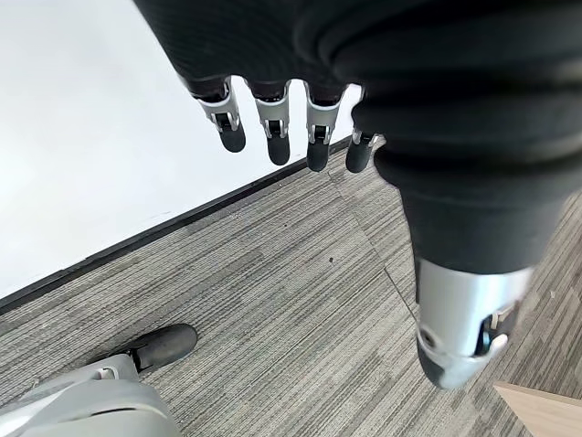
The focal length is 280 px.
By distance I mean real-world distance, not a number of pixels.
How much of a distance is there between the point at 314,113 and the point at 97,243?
1.688 feet

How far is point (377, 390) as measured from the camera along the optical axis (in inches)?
26.11

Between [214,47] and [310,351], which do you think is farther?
[310,351]

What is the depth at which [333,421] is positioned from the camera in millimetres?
611

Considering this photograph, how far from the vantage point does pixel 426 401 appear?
70.2 centimetres

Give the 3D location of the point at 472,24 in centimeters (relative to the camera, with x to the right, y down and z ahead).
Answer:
(2.6, -2.7, 4.1)

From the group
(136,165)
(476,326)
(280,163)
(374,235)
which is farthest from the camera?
(374,235)

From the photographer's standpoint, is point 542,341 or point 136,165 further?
point 542,341

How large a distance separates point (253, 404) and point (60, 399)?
1.266 feet

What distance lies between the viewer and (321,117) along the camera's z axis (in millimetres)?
152

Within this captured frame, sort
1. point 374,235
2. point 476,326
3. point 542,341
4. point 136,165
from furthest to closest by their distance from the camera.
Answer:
point 542,341
point 374,235
point 136,165
point 476,326

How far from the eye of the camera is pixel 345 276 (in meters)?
0.707

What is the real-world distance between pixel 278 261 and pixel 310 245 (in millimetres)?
92

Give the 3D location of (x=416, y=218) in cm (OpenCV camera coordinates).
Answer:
(2.8, 0.0, 6.3)

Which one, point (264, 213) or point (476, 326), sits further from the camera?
point (264, 213)

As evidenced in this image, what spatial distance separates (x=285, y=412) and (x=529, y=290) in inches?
36.20

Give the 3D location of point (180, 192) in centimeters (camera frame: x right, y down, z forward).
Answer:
(-20.2, -4.7, 53.4)

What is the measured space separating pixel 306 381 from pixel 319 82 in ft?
2.180

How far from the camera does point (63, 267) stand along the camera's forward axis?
504 mm

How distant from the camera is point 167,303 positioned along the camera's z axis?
0.563 meters

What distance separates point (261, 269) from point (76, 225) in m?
0.340

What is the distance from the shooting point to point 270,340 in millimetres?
608

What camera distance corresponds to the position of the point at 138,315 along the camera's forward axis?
54.2cm
